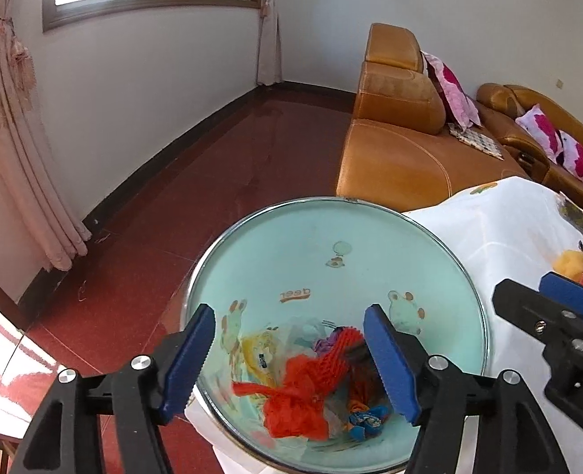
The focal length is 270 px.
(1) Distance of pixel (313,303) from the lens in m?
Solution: It's roughly 0.33 m from the lens.
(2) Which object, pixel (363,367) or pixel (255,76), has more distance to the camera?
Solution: Pixel (255,76).
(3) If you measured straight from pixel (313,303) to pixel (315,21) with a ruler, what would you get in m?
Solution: Straight line: 2.50 m.
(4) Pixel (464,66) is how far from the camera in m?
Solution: 1.79 m.
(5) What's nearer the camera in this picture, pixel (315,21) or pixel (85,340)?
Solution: Pixel (85,340), by the look of it.
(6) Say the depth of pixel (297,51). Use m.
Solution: Maybe 2.08 m.
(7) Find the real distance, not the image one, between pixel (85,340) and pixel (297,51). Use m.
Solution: roughly 2.57 m
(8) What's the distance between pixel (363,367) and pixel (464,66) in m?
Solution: It's about 2.75 m.
